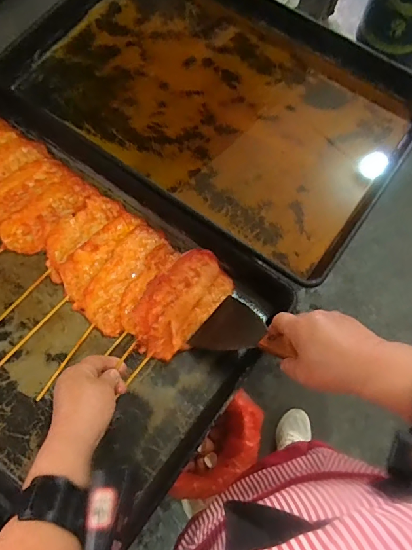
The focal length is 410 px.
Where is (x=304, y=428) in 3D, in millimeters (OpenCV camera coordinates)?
(286, 452, 1178)

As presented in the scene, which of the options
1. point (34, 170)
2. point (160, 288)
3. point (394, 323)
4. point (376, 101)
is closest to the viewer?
point (160, 288)

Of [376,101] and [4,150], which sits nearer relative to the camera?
[4,150]

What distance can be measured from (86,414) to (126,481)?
0.383 feet

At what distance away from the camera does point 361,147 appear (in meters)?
0.671

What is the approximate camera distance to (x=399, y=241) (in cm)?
146.7

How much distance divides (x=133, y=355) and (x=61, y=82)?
1.588 ft

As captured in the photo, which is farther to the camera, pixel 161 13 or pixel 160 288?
pixel 161 13

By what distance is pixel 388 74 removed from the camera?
0.694 metres

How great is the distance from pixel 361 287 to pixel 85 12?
1.105 metres

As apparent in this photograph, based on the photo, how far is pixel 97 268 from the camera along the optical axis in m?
0.558

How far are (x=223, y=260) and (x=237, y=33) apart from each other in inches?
16.68

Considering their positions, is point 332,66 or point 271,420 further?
point 271,420

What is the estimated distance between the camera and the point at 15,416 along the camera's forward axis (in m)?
0.452

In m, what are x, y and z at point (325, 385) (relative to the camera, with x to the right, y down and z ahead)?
(0.110, 0.103, 0.376)

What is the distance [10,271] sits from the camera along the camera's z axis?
54.1 cm

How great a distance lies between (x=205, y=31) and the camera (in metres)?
0.749

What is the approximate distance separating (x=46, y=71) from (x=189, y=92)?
0.243 meters

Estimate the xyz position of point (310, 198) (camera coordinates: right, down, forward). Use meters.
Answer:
(0.159, -0.116, 0.642)

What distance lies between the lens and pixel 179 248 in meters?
0.610

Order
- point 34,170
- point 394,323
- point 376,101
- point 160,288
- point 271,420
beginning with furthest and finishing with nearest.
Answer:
point 394,323 → point 271,420 → point 376,101 → point 34,170 → point 160,288

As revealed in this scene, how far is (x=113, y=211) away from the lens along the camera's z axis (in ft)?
1.987

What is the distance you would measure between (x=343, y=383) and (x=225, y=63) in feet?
1.906
